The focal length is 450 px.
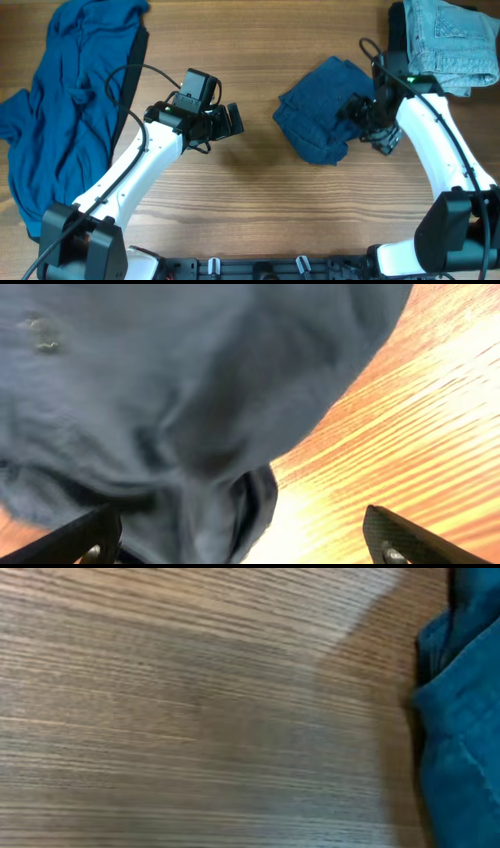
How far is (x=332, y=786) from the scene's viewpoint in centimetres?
23.8

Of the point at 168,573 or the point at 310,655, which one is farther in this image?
the point at 310,655

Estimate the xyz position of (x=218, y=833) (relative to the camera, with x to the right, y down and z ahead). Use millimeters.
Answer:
(-15, 60, 212)

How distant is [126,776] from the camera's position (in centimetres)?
18.8

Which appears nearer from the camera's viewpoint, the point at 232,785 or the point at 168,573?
the point at 168,573

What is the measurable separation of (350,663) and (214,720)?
0.249 ft

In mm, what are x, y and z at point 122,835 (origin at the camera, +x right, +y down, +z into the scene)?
(-56, 56, 191)

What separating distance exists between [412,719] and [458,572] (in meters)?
0.079

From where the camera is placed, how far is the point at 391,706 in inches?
9.69

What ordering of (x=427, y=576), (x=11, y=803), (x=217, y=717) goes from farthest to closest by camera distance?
(x=427, y=576) > (x=217, y=717) > (x=11, y=803)

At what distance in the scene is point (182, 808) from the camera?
0.202 m

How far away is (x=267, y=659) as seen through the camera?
209 mm

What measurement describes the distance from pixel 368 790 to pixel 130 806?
130 millimetres

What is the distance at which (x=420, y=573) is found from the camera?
24.1 cm

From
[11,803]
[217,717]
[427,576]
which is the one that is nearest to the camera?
[11,803]

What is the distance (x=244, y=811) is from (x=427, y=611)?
0.464ft

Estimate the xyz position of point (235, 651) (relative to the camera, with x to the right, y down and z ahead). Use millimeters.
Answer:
(-7, -25, 202)

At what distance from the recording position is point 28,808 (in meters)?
0.171

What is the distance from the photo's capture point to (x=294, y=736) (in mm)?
223

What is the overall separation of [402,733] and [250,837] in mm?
101

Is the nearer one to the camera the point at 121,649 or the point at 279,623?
the point at 121,649

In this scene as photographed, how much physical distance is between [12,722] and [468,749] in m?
0.227

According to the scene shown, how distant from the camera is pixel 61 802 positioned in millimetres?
177
